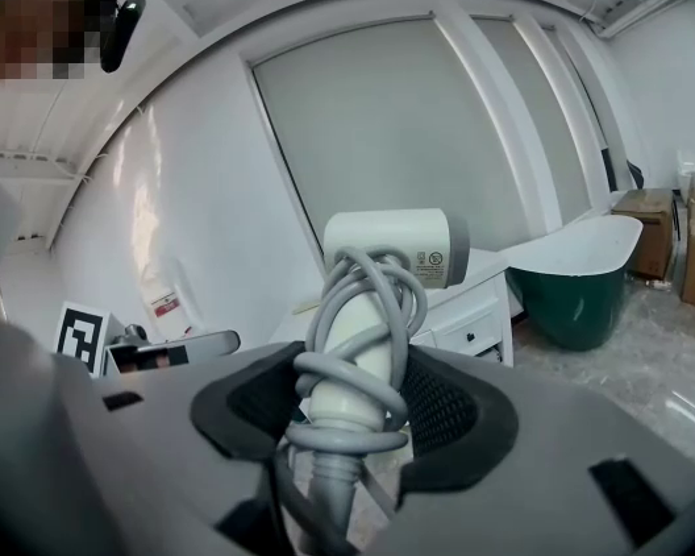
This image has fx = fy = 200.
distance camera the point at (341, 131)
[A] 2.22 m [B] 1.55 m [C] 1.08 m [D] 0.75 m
[C]
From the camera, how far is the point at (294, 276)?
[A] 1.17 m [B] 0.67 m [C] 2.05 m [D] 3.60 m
[A]
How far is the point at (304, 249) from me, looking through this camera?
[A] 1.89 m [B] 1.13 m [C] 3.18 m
[B]
